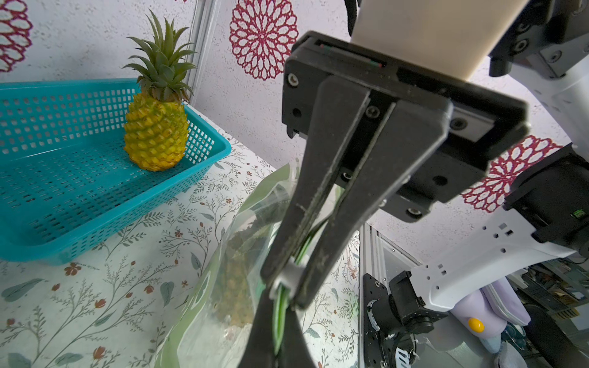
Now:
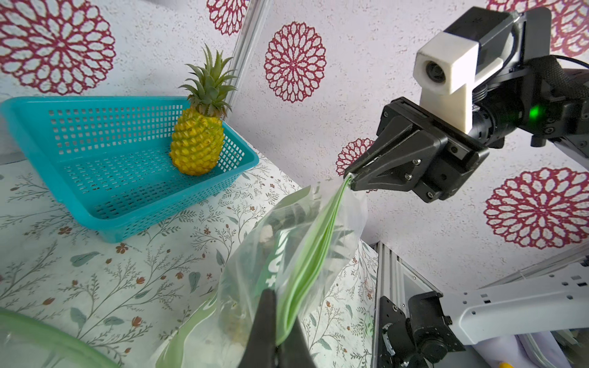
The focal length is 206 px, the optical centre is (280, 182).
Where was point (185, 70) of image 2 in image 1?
[131, 45]
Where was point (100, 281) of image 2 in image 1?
[47, 314]
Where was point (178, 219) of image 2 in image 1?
[142, 224]
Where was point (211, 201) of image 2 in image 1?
[181, 199]
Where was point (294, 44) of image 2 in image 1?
[261, 11]
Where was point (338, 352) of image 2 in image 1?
[326, 338]
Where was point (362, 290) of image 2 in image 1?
[346, 271]
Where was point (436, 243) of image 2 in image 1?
hidden
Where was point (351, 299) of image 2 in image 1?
[336, 282]
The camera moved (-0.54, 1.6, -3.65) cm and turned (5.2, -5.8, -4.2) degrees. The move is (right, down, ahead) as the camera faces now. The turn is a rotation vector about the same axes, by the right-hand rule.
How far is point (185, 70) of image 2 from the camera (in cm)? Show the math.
In image 1: (131, 45)
Lens distortion: small, but non-square pixels can throw off triangulation
Estimated depth ≈ 54.6 cm
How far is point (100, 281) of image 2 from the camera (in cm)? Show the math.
In image 1: (47, 314)
Lens distortion: small, but non-square pixels can throw off triangulation
Estimated depth ≈ 29.1 cm
